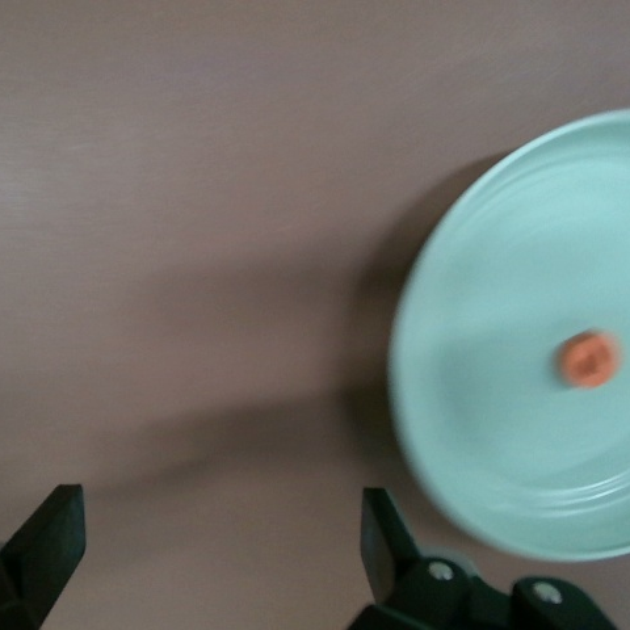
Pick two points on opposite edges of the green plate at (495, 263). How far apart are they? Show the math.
Physical size ≈ 18.5 cm
Edge pixels: (532, 141), (532, 555)
Size in pixels = 555 − 141 = 414 px
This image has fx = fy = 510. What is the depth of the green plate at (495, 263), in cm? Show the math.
Distance from the camera = focal length × physical size / size in pixels = 510 × 18.5 / 414 = 22.8 cm
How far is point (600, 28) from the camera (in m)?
0.220
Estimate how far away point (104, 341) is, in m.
0.224
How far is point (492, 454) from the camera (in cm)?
24.3
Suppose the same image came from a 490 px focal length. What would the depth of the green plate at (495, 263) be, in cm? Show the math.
Distance from the camera = focal length × physical size / size in pixels = 490 × 18.5 / 414 = 21.9 cm
